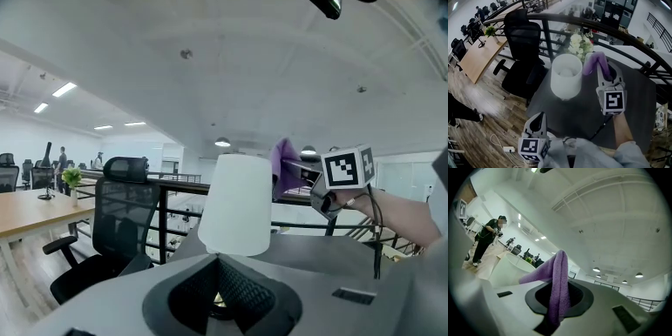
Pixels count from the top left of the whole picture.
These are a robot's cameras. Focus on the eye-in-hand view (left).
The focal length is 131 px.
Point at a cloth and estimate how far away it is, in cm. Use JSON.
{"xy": [286, 150], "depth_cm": 30.3}
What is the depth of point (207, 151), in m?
6.951
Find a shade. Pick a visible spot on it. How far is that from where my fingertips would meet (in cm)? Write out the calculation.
Where the fingertips would meet: pixel (228, 248), depth ≈ 11.0 cm
Shade: pixel (236, 204), depth ≈ 21.9 cm
Ahead = object depth - fingertip depth = 21.9 - 11.0 = 10.9 cm
Right of the fingertips ≈ 2.1 cm
Down from the fingertips ≈ -2.7 cm
Straight-line distance = √(ahead² + right² + down²) = √(10.9² + 2.1² + (-2.7)²) = 11.4 cm
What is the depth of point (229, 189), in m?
0.225
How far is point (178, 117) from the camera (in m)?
3.536
